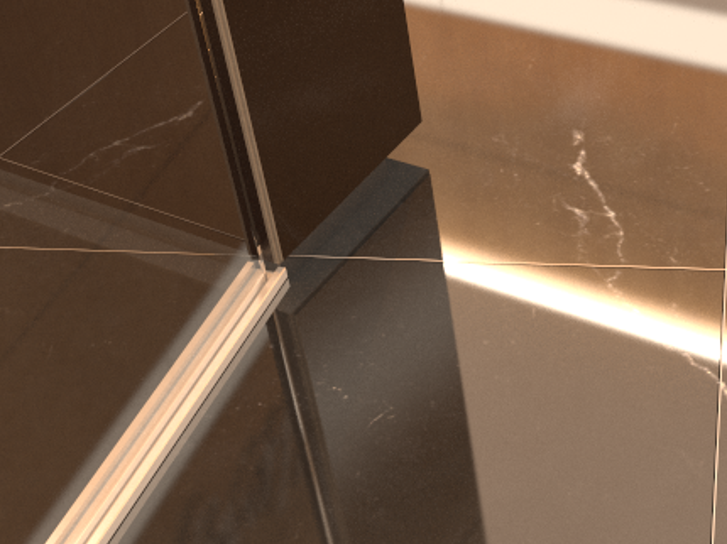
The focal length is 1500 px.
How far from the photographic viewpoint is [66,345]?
1.83 metres

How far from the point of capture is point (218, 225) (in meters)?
2.12

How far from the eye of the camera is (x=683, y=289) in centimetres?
216

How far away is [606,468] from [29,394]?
722 millimetres

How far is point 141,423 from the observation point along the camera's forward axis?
2020mm

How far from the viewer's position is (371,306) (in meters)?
2.23

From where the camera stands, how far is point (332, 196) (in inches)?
91.4

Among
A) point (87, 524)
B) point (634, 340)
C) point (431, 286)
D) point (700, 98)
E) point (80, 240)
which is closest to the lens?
point (80, 240)

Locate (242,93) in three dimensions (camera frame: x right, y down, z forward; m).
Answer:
(-0.17, -0.25, 2.07)

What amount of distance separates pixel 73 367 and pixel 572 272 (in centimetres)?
77

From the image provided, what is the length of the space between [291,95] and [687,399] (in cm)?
70

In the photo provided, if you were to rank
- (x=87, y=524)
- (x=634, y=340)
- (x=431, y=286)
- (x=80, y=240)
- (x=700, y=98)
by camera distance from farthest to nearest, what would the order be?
(x=700, y=98), (x=431, y=286), (x=634, y=340), (x=87, y=524), (x=80, y=240)

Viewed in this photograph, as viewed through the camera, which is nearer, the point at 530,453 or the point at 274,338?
the point at 530,453

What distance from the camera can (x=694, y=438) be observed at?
6.38 feet

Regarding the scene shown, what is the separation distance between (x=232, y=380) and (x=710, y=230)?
0.75m

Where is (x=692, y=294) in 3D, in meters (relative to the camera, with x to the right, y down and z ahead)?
(0.47, 0.03, 2.15)

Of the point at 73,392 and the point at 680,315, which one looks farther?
the point at 680,315

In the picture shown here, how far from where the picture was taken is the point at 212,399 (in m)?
2.14

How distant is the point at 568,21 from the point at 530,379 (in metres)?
0.94

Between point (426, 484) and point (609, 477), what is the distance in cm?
23

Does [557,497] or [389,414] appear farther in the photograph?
[389,414]

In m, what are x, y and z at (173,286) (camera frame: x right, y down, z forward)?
(-0.26, 0.02, 2.04)

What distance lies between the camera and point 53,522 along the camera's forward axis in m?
1.87
